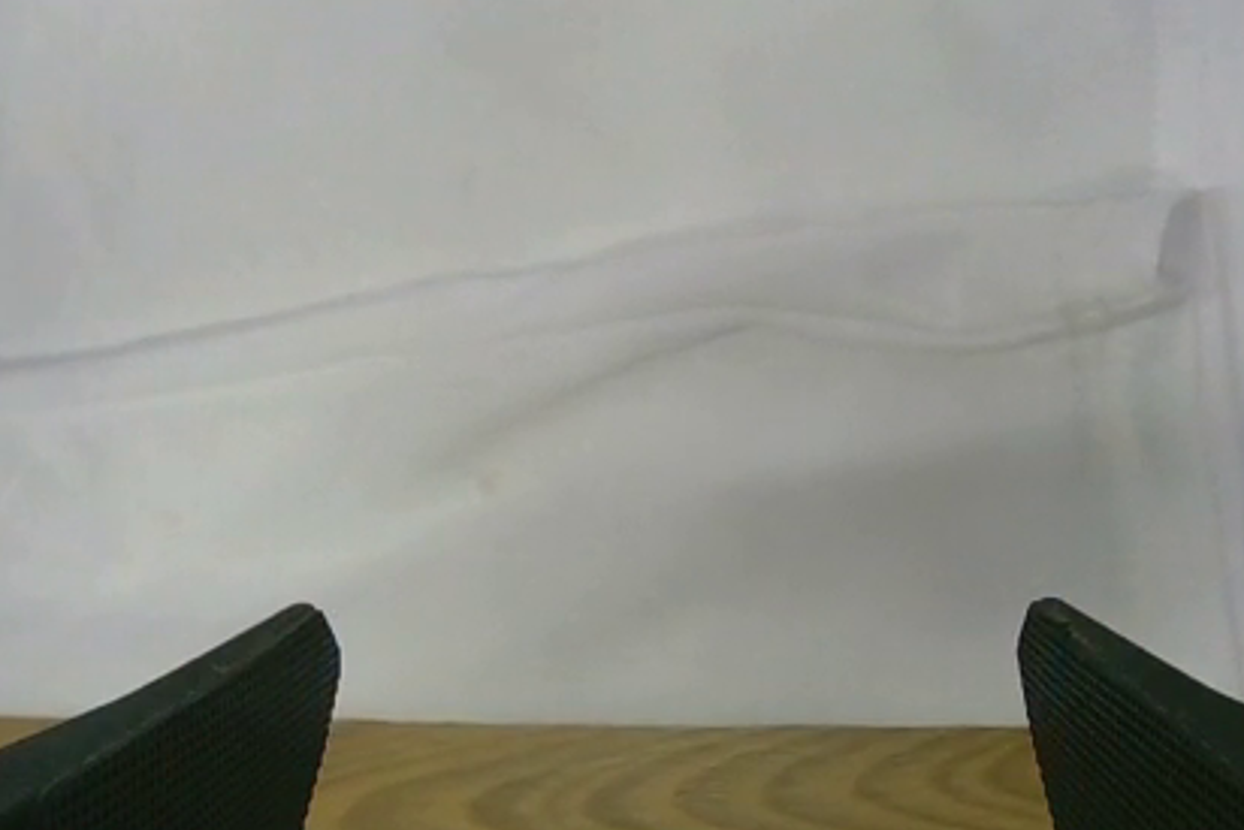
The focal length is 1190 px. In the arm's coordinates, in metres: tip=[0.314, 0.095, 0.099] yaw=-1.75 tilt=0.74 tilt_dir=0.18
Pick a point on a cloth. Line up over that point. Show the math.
Cloth: pixel (626, 221)
Where the gripper would land: (820, 491)
Error right in the image ≈ -0.039 m
Error up in the image ≈ 0.052 m
Image right, in the arm's axes = (cos(yaw), sin(yaw)) = (cos(-1.75), sin(-1.75)) = (-0.178, -0.984)
Image up, in the arm's axes = (-sin(yaw), cos(yaw)) = (0.984, -0.178)
Move = error right × image right + error up × image up = -0.039 × (-0.178, -0.984) + 0.052 × (0.984, -0.178) = (0.058, 0.029) m
Goal = tip + move = (0.314, 0.095) + (0.058, 0.029) = (0.372, 0.124) m
Length of the move = √(0.058² + 0.029²) = 0.065 m
Lined up to begin with (within 0.02 m)? 0.065 ≥ 0.02, so no
